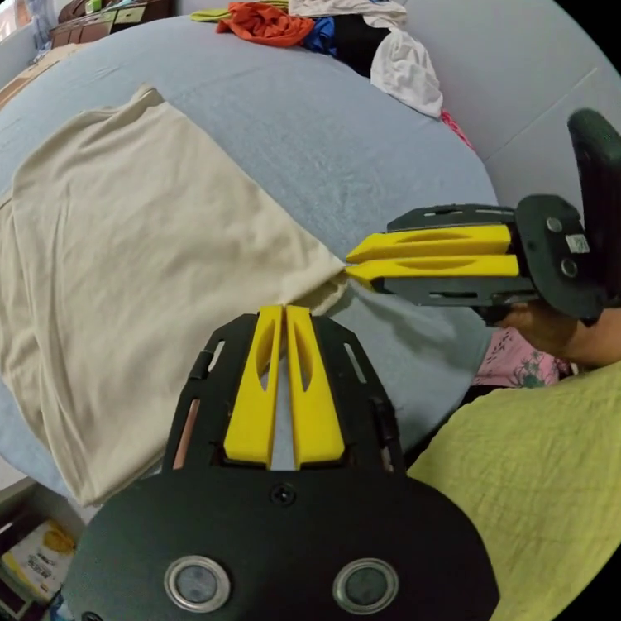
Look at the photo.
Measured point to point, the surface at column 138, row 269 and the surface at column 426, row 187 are 39.4 cm apart.
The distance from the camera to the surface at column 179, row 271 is 16.8 cm.
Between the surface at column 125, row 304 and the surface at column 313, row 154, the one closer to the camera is the surface at column 125, row 304.
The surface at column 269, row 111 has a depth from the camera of 25.3 cm.
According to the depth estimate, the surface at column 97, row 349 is 13.1 cm from the camera.
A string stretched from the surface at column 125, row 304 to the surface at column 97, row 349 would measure 4.3 cm.
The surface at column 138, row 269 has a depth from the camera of 15.6 cm.
